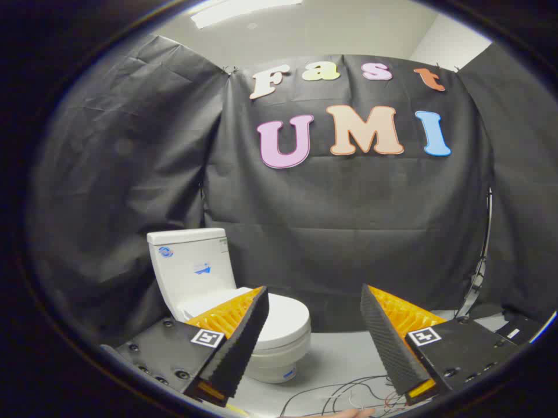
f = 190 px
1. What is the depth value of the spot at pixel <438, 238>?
Approximately 24.5 inches.
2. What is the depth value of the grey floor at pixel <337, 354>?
Approximately 23.7 inches.
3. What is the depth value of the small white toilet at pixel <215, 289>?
Approximately 28.3 inches.
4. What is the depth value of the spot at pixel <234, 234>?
Approximately 39.7 inches.
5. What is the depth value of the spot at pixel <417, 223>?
Approximately 26.1 inches.
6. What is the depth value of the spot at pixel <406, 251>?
Approximately 26.7 inches.
